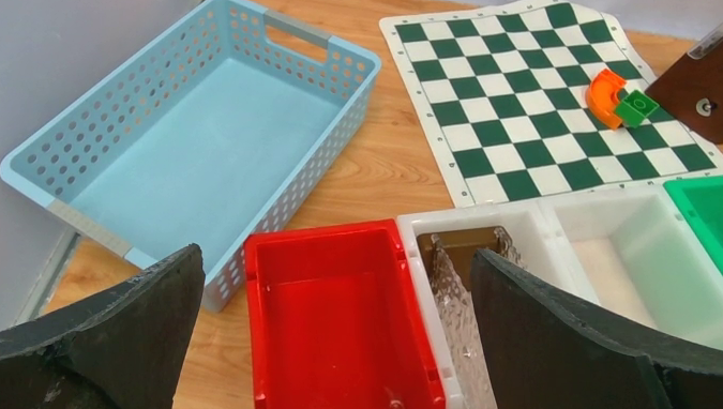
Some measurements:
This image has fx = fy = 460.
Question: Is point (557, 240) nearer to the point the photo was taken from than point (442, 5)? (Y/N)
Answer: Y

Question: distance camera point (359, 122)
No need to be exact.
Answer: ~51 cm

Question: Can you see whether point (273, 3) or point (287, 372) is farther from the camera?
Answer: point (273, 3)

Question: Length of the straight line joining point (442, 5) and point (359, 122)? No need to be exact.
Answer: ~28 cm

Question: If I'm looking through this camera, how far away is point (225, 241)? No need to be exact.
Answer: ~43 cm

